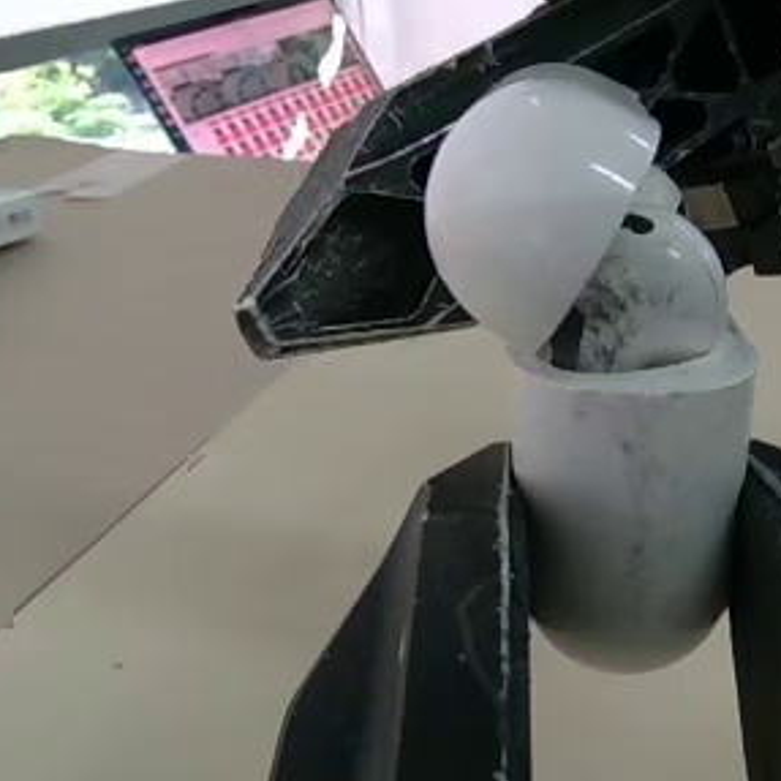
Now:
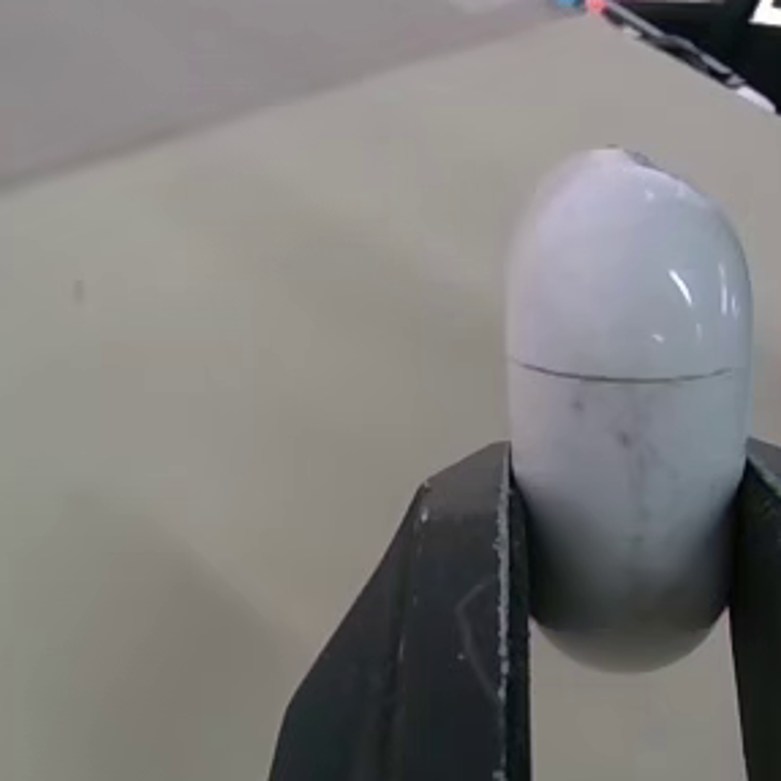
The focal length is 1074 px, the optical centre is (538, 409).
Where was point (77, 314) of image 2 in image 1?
[114, 696]
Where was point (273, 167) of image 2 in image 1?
[253, 473]
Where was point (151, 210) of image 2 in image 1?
[156, 566]
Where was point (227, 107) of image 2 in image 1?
[200, 433]
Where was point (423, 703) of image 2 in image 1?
on the gripper
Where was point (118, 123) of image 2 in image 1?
[109, 494]
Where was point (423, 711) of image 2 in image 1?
on the gripper
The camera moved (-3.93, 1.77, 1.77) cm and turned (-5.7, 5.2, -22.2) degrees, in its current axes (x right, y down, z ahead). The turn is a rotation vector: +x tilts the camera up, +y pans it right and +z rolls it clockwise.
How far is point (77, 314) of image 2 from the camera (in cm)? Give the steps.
Match in image 1: (114, 696)
Lens distortion: small
With the camera's turn undone = (114, 696) rotated by (5.7, -5.2, 22.2) degrees = (-54, 393)
Parallax in x = -54 − 77 = -131 px
Pixels from centre = -54 − 538 = -592 px
Depth = (focal length × move right − pixels from centre × move ahead) ÷ parallax = (1074 × (-3.93) − (-592) × 1.77) ÷ (-131) = (-4220.82 − (-1047.84)) ÷ (-131) = -3172.98 ÷ (-131) = 24.2 cm
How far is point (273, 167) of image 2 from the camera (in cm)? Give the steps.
Match in image 1: (253, 473)
Lens distortion: small
With the camera's turn undone = (253, 473) rotated by (5.7, -5.2, 22.2) degrees = (164, 234)
Parallax in x = 164 − 273 = -109 px
Pixels from centre = 164 − 538 = -374 px
Depth = (focal length × move right − pixels from centre × move ahead) ÷ parallax = (1074 × (-3.93) − (-374) × 1.77) ÷ (-109) = (-4220.82 − (-661.98)) ÷ (-109) = -3558.84 ÷ (-109) = 32.6 cm
